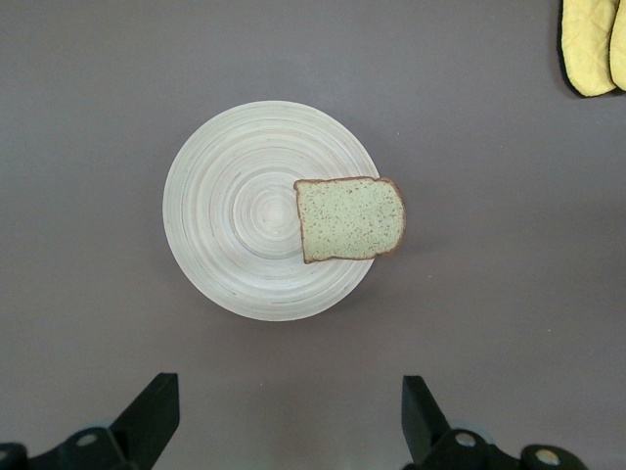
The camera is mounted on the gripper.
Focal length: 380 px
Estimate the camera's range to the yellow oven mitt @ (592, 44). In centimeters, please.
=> 48.2 cm
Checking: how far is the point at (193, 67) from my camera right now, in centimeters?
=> 50.8 cm
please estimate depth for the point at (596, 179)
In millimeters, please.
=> 533 mm
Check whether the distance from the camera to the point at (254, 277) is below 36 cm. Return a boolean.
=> False
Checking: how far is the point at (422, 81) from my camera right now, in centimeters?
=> 51.1 cm
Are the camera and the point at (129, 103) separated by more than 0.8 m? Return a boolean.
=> False
